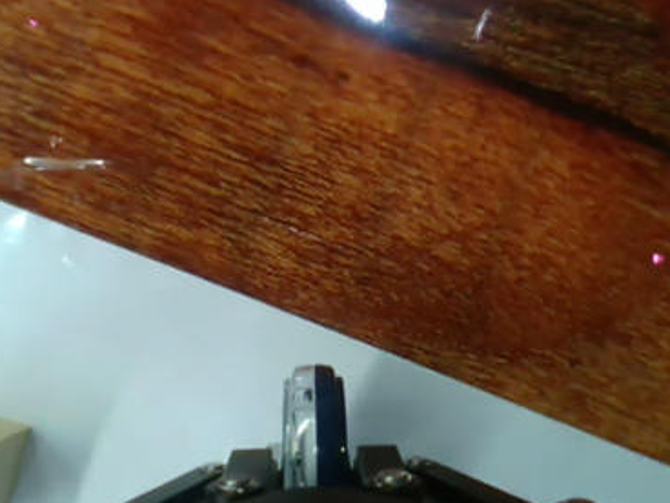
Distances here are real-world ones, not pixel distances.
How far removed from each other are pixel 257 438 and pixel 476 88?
14.1 centimetres

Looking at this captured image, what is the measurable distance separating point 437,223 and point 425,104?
0.135ft

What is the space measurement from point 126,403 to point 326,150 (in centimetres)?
10.9

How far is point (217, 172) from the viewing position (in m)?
0.282

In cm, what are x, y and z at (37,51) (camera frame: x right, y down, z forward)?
(-10.3, -6.9, 28.2)

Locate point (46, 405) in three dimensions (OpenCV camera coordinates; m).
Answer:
(-0.097, 0.052, 0.279)

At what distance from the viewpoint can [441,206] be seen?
28.2 cm

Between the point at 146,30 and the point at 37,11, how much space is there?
0.038 m

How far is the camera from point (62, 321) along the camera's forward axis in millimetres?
279

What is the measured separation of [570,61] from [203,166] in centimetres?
13.2

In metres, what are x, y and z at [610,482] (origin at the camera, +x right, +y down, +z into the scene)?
(0.093, 0.077, 0.280)

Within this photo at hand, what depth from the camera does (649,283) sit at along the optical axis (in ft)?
0.924

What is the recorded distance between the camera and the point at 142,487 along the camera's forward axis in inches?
10.96

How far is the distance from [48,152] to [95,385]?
0.266 ft

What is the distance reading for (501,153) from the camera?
283 mm

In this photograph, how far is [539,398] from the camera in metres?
0.280

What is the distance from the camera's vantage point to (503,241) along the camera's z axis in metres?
0.282

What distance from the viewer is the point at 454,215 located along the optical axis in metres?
0.282
